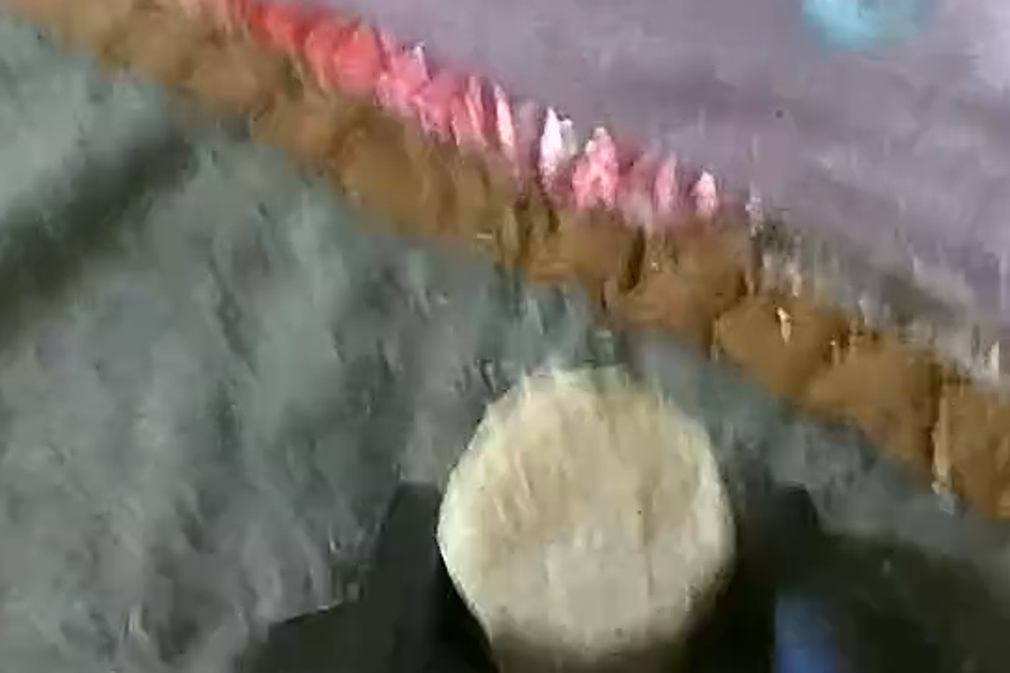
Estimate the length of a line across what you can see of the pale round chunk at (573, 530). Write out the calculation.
Actual size ≈ 2.7 cm
Edges: (457, 462), (704, 608)
Size in the image = √((704 - 457)² + (608 - 462)²) = 287 px
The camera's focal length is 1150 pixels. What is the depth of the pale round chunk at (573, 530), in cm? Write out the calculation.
Distance from the camera = focal length · actual size / size in the image = 1150 · 2.7 / 287 = 10.8 cm
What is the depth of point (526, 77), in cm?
17.0
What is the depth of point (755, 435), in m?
0.132
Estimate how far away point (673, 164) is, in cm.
15.6
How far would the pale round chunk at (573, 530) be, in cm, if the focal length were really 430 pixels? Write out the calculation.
Distance from the camera = focal length · actual size / size in the image = 430 · 2.7 / 287 = 4.0 cm
